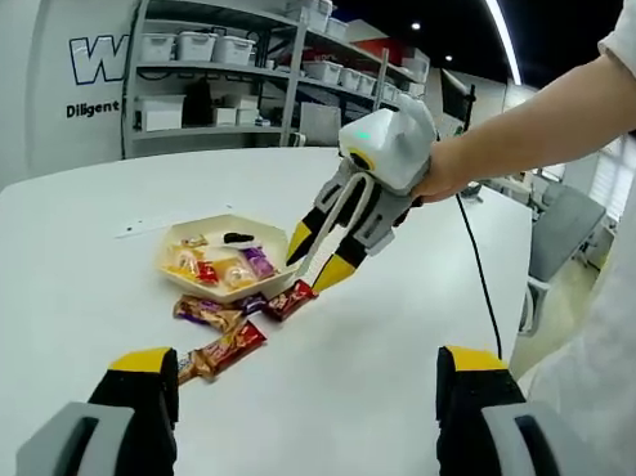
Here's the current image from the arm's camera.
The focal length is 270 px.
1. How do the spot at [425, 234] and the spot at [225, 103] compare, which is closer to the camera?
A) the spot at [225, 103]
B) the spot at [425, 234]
B
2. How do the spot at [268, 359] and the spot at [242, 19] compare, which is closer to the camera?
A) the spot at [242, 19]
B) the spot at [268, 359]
B
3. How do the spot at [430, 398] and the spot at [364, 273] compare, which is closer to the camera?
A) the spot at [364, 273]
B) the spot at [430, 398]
B
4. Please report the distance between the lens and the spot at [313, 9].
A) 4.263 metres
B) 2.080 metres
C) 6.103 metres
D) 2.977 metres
B
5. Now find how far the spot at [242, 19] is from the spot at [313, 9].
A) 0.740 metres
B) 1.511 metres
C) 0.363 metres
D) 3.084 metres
A
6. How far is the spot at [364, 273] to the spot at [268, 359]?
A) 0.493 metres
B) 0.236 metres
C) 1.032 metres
B
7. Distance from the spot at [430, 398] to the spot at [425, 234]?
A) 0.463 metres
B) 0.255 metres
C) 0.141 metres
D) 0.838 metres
A
